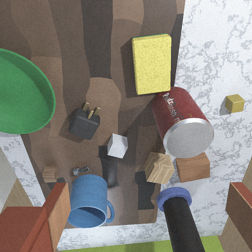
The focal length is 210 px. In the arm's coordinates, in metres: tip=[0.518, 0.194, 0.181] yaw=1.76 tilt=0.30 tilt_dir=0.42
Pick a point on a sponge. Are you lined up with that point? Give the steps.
Sponge: pixel (152, 63)
Where the gripper would land: (122, 51)
Error right in the picture ≈ 0.044 m
Error up in the picture ≈ -0.011 m
Picture right, in the arm's axes = (cos(yaw), sin(yaw)) = (cos(1.76), sin(1.76)) = (-0.188, 0.982)
Picture up, in the arm's axes = (-sin(yaw), cos(yaw)) = (-0.982, -0.188)
Move = error right * picture right + error up * picture up = 0.044 * (-0.188, 0.982) + (-0.011) * (-0.982, -0.188) = (0.003, 0.045) m
Target = tip + move = (0.518, 0.194) + (0.003, 0.045) = (0.521, 0.239) m
Distance to move = sqrt(0.003^2 + 0.045^2) = 0.045 m
Lined up (within 0.02 m)? 0.045 >= 0.02, so no
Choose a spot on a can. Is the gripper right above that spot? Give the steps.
Can: pixel (181, 123)
Where the gripper would land: (122, 51)
Error right in the picture ≈ 0.072 m
Error up in the picture ≈ -0.069 m
Picture right, in the arm's axes = (cos(yaw), sin(yaw)) = (cos(1.76), sin(1.76)) = (-0.188, 0.982)
Picture up, in the arm's axes = (-sin(yaw), cos(yaw)) = (-0.982, -0.188)
Move = error right * picture right + error up * picture up = 0.072 * (-0.188, 0.982) + (-0.069) * (-0.982, -0.188) = (0.054, 0.084) m
Target = tip + move = (0.518, 0.194) + (0.054, 0.084) = (0.572, 0.278) m
Distance to move = sqrt(0.054^2 + 0.084^2) = 0.100 m
Lined up (within 0.02 m)? 0.100 >= 0.02, so no
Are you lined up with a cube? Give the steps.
Cube: pixel (158, 168)
Where the gripper would land: (122, 51)
Error right in the picture ≈ 0.066 m
Error up in the picture ≈ -0.221 m
Picture right, in the arm's axes = (cos(yaw), sin(yaw)) = (cos(1.76), sin(1.76)) = (-0.188, 0.982)
Picture up, in the arm's axes = (-sin(yaw), cos(yaw)) = (-0.982, -0.188)
Move = error right * picture right + error up * picture up = 0.066 * (-0.188, 0.982) + (-0.221) * (-0.982, -0.188) = (0.205, 0.106) m
Target = tip + move = (0.518, 0.194) + (0.205, 0.106) = (0.723, 0.300) m
Distance to move = sqrt(0.205^2 + 0.106^2) = 0.231 m
Lined up (within 0.02 m)? 0.231 >= 0.02, so no
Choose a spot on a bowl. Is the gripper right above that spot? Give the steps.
Bowl: pixel (24, 95)
Where the gripper would land: (122, 51)
Error right in the picture ≈ -0.172 m
Error up in the picture ≈ -0.067 m
Picture right, in the arm's axes = (cos(yaw), sin(yaw)) = (cos(1.76), sin(1.76)) = (-0.188, 0.982)
Picture up, in the arm's axes = (-sin(yaw), cos(yaw)) = (-0.982, -0.188)
Move = error right * picture right + error up * picture up = -0.172 * (-0.188, 0.982) + (-0.067) * (-0.982, -0.188) = (0.098, -0.156) m
Target = tip + move = (0.518, 0.194) + (0.098, -0.156) = (0.616, 0.038) m
Distance to move = sqrt(0.098^2 + (-0.156)^2) = 0.184 m
Lined up (within 0.02 m)? 0.184 >= 0.02, so no
